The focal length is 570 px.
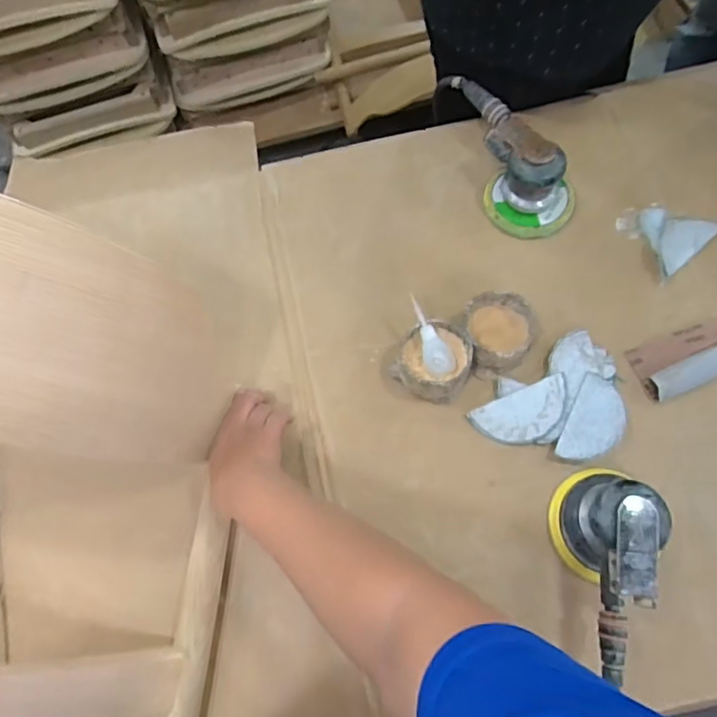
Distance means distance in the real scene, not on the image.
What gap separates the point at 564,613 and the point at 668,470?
194 millimetres

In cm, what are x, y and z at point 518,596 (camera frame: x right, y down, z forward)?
(16.6, 24.6, 58.5)

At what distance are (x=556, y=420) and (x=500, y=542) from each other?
0.491 feet

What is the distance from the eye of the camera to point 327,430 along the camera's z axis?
66.7cm

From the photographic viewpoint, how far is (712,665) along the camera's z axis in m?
0.563

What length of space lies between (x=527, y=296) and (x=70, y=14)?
1.132 meters

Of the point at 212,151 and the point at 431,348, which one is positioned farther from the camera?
the point at 212,151

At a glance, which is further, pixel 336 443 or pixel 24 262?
pixel 336 443

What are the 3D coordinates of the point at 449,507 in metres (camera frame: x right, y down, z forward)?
(0.100, 0.165, 0.627)

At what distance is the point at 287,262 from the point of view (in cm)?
74.2

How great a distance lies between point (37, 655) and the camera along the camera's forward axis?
59.3cm

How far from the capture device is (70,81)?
1.335 meters

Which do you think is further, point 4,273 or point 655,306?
point 655,306

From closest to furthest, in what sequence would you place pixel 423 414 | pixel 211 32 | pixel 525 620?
1. pixel 525 620
2. pixel 423 414
3. pixel 211 32

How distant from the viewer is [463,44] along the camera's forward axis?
0.765 meters

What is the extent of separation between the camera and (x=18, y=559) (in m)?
0.625

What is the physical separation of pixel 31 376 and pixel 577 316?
0.587 meters

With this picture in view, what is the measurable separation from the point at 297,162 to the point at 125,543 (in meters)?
0.548

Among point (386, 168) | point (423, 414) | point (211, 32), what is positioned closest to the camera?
point (423, 414)

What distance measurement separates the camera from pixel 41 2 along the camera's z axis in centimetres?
113.6

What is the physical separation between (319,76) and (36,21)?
2.190ft

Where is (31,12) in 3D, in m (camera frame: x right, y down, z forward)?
(-0.664, -0.701, 1.148)

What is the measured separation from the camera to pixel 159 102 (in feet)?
4.813
